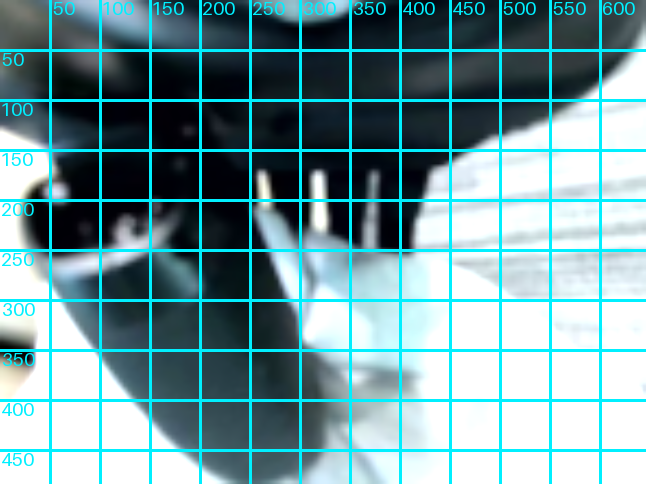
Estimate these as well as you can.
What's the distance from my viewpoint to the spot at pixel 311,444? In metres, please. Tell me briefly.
Estimated at 0.10 meters.
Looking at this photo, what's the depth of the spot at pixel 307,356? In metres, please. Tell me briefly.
Close to 0.10 meters.
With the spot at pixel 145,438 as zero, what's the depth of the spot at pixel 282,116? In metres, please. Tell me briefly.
Close to -0.06 meters.
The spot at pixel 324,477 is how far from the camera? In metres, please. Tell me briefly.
Looks like 0.11 meters.
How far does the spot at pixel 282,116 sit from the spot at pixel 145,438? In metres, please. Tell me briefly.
Roughly 0.11 meters.
